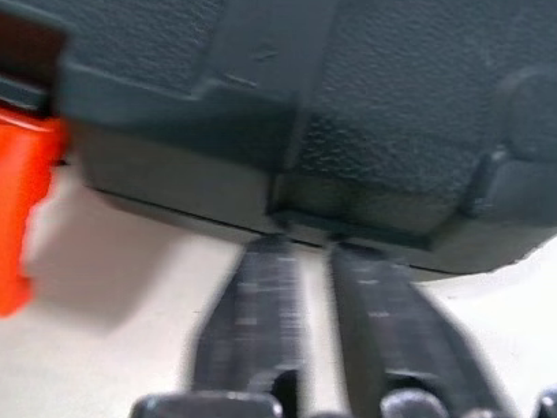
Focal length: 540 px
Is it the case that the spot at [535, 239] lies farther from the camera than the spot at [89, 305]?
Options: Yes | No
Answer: No
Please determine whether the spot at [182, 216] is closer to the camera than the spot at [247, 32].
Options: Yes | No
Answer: No
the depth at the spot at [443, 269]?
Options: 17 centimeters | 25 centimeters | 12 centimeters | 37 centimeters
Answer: 12 centimeters
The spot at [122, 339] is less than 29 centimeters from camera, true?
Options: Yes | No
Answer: Yes
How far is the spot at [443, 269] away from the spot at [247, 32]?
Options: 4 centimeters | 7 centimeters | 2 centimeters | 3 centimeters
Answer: 7 centimeters
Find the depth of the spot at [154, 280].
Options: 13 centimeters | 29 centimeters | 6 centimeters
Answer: 13 centimeters
